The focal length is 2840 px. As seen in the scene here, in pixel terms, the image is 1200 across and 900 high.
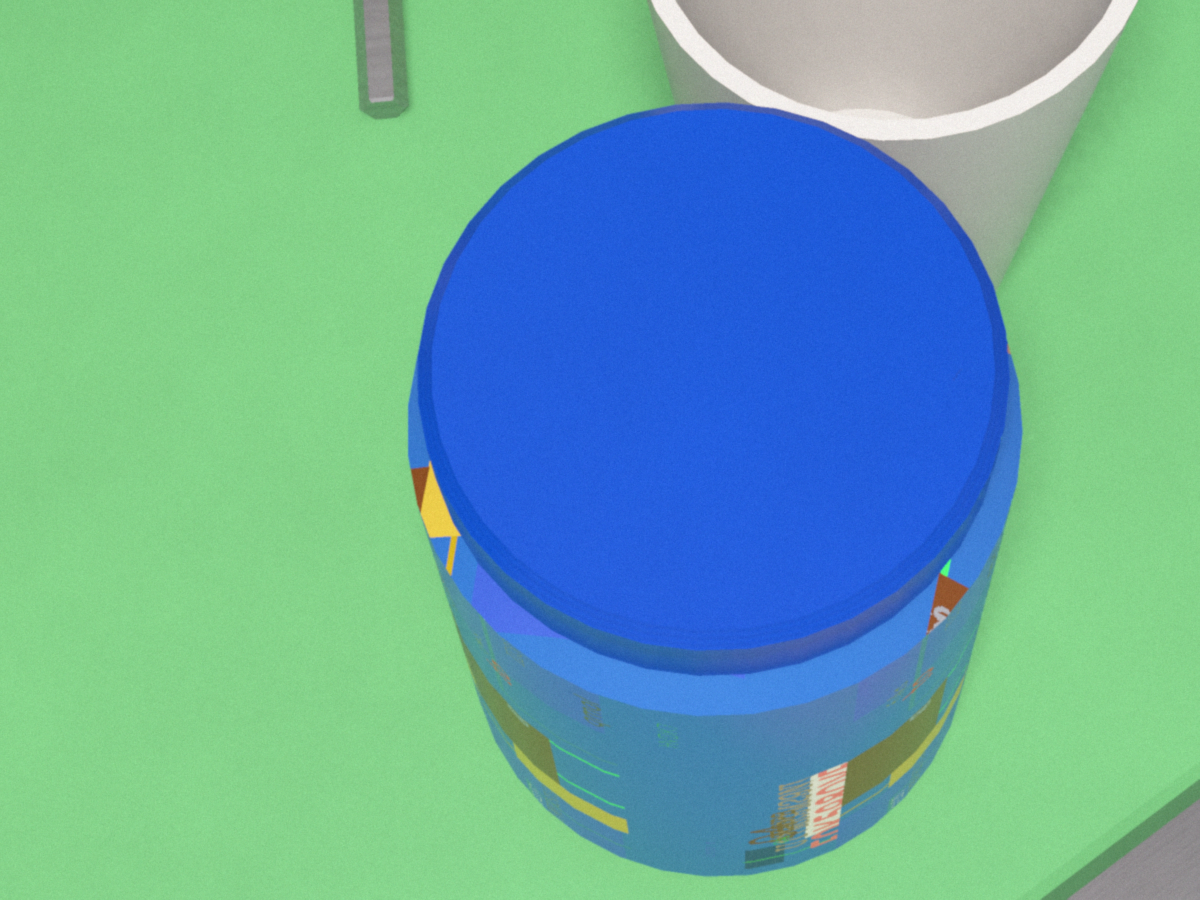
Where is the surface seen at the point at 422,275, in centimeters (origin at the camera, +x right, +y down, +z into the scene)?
(-3.1, -3.0, 49.5)

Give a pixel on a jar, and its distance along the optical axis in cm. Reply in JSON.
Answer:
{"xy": [715, 479], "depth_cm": 35.0}

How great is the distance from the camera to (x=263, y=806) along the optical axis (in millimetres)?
463

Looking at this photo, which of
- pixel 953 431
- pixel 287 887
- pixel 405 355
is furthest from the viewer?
pixel 405 355

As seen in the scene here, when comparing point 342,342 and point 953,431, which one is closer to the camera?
point 953,431

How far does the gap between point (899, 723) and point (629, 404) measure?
0.073 metres

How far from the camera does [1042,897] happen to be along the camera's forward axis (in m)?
0.454

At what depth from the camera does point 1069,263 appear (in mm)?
491

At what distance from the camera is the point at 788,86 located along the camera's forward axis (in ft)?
1.594

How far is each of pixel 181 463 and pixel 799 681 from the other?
161mm

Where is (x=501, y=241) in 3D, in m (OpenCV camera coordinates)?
(-0.013, -0.027, 0.363)

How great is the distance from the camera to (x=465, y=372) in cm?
35.7

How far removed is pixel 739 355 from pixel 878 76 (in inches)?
5.77

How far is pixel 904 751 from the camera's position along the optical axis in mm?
418

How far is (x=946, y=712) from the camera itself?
43.1 centimetres

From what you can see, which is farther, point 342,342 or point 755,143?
point 342,342

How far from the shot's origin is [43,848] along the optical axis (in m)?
0.462
